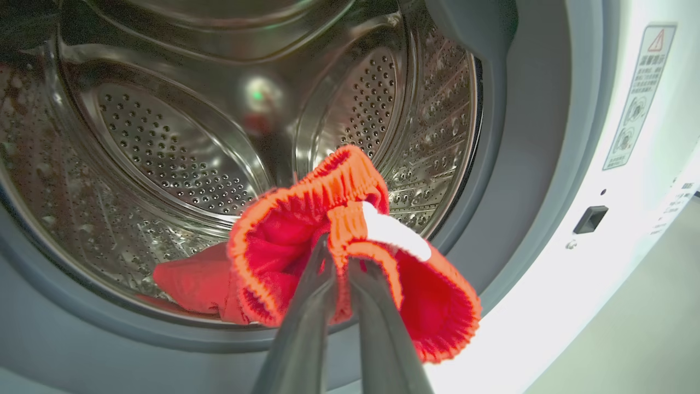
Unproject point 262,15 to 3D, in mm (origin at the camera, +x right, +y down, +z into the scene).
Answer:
(-96, -196, 294)

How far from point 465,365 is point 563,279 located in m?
0.11

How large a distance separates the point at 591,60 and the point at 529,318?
0.661 ft

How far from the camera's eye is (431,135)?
0.39 metres

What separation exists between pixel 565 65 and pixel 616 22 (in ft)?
0.08

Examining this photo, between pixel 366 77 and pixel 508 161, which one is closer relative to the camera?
pixel 508 161

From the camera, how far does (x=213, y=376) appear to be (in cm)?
18.1

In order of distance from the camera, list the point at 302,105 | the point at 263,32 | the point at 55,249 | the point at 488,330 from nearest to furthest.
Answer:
1. the point at 55,249
2. the point at 488,330
3. the point at 263,32
4. the point at 302,105

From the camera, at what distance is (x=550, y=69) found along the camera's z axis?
11.8cm

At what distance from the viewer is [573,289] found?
206 millimetres

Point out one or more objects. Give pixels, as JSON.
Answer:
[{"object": "clothes", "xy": [350, 241]}]

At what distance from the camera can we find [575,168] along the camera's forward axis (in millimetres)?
138

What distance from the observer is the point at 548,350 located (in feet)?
0.81

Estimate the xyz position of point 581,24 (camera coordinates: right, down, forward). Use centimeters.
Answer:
(8.6, -6.2, 9.4)

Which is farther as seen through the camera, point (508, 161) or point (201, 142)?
point (201, 142)

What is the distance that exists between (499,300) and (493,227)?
56 mm

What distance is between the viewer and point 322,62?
35.2 centimetres

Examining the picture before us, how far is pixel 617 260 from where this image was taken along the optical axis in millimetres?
190
